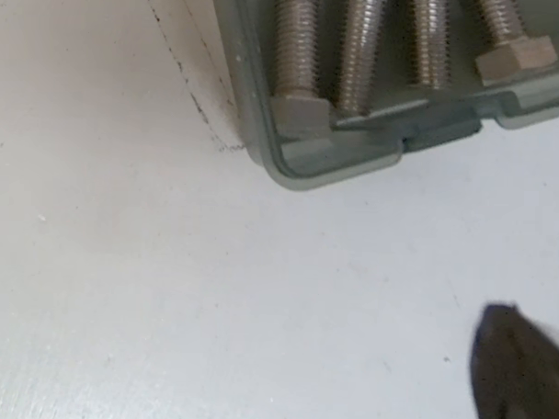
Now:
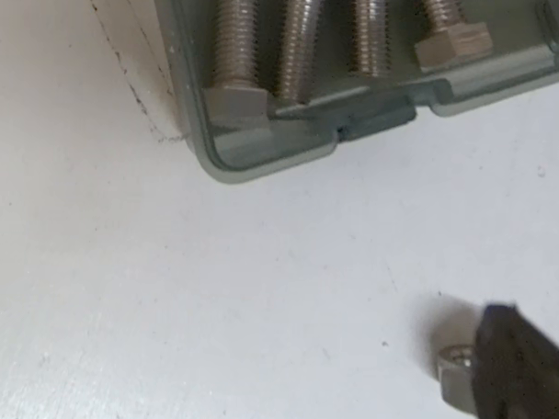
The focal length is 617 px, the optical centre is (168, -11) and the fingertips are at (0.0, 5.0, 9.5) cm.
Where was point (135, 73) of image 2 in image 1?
[197, 82]
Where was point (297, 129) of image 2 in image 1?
[358, 139]
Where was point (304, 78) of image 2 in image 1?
[365, 90]
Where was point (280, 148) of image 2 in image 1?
[343, 158]
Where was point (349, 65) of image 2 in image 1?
[410, 78]
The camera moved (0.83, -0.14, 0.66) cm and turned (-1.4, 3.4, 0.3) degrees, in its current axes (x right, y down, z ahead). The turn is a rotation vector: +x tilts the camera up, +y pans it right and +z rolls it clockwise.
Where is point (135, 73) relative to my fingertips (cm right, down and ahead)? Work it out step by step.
In image 1: (197, 82)
Lens distortion: small
Corrected for the turn = (197, 82) rotated by (1.4, -3.4, -0.3) degrees = (161, 66)
Shift in x = 161 - 135 = 26 px
Pixels from centre = 161 - 168 = -7 px
Depth = (focal length * move right - pixels from centre * move ahead) / shift = (617 * 0.83 - (-7) * 0.66) / 26 = (512.11 - (-4.62)) / 26 = 516.73 / 26 = 19.9 cm
Right of the camera: about -1.1 cm
Down from the camera: about 2.5 cm
Offset = (right, down, depth) - fingertips = (-1.1, 2.5, 19.9) - (0.0, 5.0, 9.5) = (-1.1, -2.5, 10.4) cm
Would the fingertips close on that exact spot? no
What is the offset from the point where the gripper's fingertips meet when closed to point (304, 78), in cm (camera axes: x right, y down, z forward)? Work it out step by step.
In image 1: (365, 90)
Lens distortion: small
Corrected for the turn = (365, 90) rotated by (1.4, -3.4, -0.3) degrees = (325, 72)
Shift in x = 325 - 304 = 21 px
Pixels from centre = 325 - 168 = 157 px
Depth = (focal length * move right - pixels from centre * move ahead) / shift = (617 * 0.83 - 157 * 0.66) / 21 = (512.11 - 103.62) / 21 = 408.49 / 21 = 19.5 cm
Right of the camera: about 4.3 cm
Down from the camera: about 2.6 cm
Offset = (right, down, depth) - fingertips = (4.3, 2.6, 19.5) - (0.0, 5.0, 9.5) = (4.3, -2.4, 10.0) cm
Would the fingertips close on that exact spot? no
